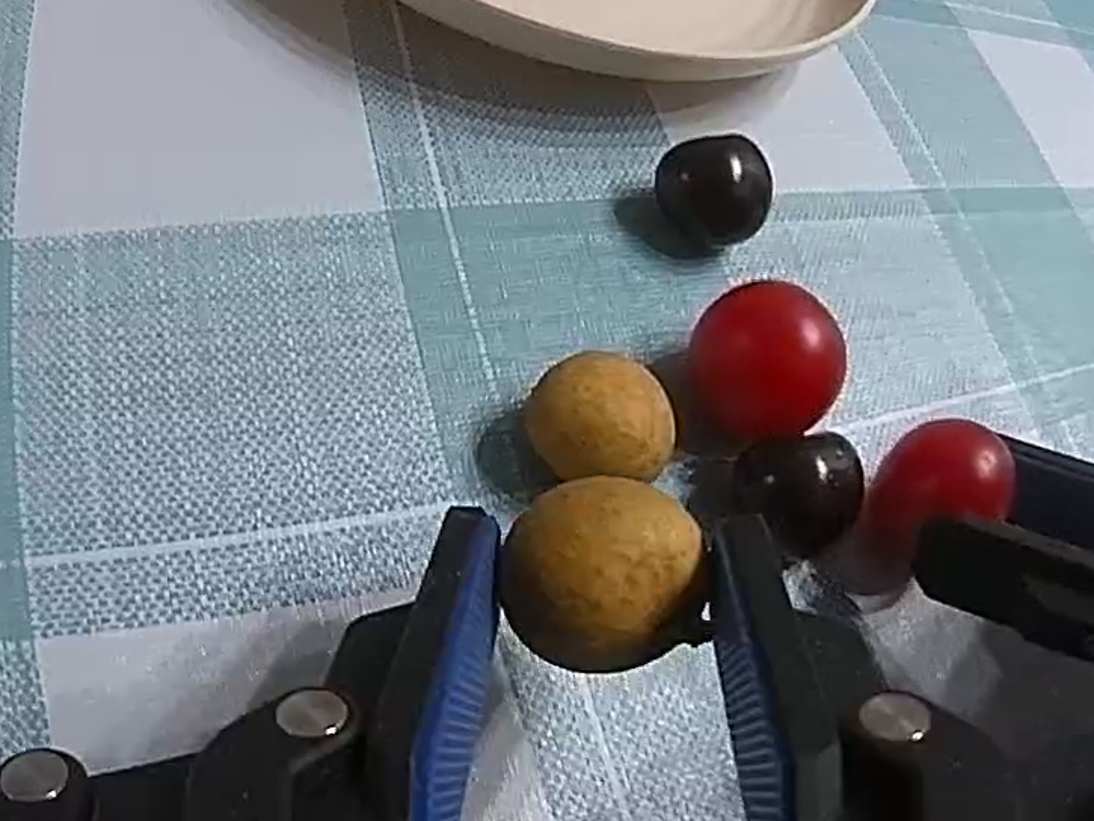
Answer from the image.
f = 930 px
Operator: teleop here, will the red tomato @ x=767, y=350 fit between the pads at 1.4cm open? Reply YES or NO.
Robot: NO
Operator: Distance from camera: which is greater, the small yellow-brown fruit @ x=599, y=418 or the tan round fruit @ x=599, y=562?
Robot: The small yellow-brown fruit is farther.
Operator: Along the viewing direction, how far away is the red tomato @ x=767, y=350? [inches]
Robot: The camera is 6.6in from the red tomato @ x=767, y=350.
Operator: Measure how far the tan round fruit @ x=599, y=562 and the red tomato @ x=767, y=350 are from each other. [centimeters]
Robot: About 6.8cm apart.
